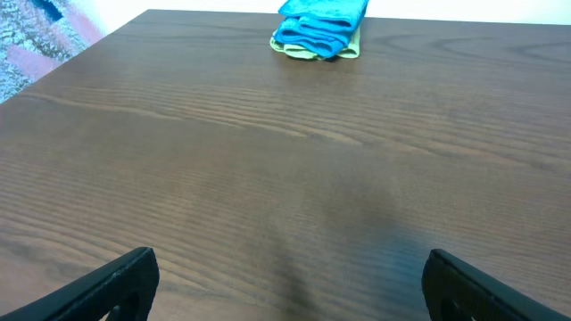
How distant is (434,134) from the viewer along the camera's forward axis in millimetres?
316

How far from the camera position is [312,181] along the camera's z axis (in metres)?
0.282

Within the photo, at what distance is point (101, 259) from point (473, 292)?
0.267 m

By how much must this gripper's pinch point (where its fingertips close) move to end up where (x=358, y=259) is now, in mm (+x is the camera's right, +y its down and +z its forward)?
(56, 43, 131)

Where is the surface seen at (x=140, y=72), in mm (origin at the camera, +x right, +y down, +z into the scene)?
(-231, -139, 452)

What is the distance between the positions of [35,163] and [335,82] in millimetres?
375

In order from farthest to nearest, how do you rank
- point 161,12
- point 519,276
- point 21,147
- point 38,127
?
point 161,12, point 38,127, point 21,147, point 519,276

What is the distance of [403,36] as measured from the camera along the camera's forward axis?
47.7 centimetres

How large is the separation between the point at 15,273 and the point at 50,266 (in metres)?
0.027

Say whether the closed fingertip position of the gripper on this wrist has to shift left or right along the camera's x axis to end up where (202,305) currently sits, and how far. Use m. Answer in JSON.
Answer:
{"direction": "left", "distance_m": 0.062}

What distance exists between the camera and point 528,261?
216 mm

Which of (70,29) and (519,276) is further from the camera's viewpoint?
(70,29)

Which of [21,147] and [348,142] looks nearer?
[348,142]

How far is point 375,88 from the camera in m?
0.381

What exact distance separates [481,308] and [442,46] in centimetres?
47.5

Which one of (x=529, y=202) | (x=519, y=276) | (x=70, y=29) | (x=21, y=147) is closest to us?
(x=519, y=276)

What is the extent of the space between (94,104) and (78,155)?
4.05 inches

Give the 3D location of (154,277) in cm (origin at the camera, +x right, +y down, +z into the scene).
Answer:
(-4.5, 4.0, 9.8)

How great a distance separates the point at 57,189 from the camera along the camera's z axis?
0.971 feet

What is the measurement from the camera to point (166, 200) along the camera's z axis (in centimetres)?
27.7

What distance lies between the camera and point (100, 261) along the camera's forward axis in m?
0.238

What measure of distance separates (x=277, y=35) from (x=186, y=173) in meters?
0.265

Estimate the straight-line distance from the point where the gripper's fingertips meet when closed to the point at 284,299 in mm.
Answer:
132

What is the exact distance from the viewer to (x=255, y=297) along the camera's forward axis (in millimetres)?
212

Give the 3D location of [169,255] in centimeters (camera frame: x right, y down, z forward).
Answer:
(-9.8, 7.8, 23.9)

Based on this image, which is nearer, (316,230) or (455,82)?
(316,230)

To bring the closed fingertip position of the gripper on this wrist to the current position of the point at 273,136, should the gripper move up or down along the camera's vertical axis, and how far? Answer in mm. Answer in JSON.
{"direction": "up", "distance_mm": 61}
